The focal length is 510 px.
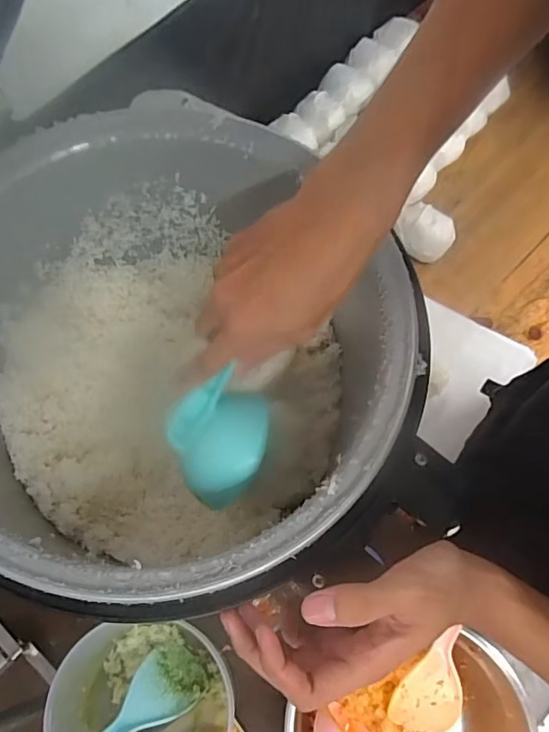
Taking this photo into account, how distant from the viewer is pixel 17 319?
457 mm

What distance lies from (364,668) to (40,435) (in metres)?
0.35

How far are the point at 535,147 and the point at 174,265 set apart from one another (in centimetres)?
69.0

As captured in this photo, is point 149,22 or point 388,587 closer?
point 388,587

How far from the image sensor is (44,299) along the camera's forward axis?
0.48m

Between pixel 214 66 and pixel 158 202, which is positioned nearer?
pixel 158 202

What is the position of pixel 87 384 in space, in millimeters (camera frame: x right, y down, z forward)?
(-189, 22, 500)

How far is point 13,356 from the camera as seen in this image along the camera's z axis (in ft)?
1.49

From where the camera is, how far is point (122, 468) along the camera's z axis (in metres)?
0.49

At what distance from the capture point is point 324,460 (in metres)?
0.49

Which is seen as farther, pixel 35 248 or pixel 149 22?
pixel 149 22

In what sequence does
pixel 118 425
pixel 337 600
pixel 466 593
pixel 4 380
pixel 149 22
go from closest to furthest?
pixel 337 600 → pixel 466 593 → pixel 4 380 → pixel 118 425 → pixel 149 22

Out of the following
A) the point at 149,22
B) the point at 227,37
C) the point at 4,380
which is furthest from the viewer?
the point at 227,37

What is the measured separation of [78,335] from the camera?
49.6 centimetres

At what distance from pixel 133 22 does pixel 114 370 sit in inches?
15.82

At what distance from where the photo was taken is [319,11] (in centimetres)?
80.0

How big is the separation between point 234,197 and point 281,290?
0.17m

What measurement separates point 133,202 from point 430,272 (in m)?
0.50

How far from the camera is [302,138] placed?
885 mm

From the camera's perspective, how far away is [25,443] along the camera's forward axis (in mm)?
442

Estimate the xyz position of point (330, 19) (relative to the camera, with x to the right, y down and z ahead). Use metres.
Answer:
(0.072, -0.480, 0.827)

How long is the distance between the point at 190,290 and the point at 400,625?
0.38 metres

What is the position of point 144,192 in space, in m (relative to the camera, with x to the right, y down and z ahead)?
(-0.116, -0.144, 0.462)
